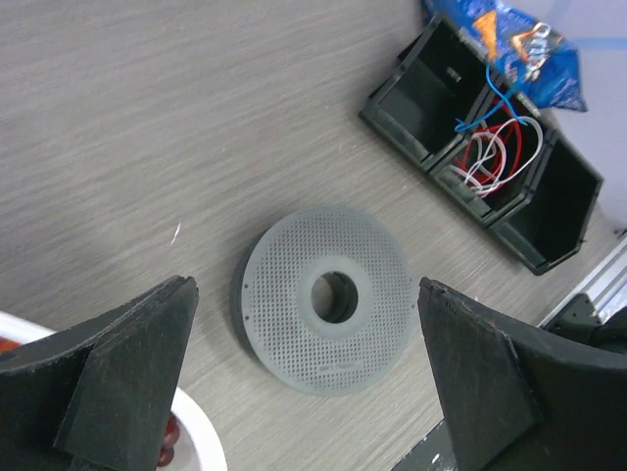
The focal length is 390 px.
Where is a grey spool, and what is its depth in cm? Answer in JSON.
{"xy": [334, 353], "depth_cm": 39.3}
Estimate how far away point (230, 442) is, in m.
0.405
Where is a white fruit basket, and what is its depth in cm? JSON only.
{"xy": [199, 451], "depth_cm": 26.1}
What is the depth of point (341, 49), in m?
0.537
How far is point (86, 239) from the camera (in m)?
0.384
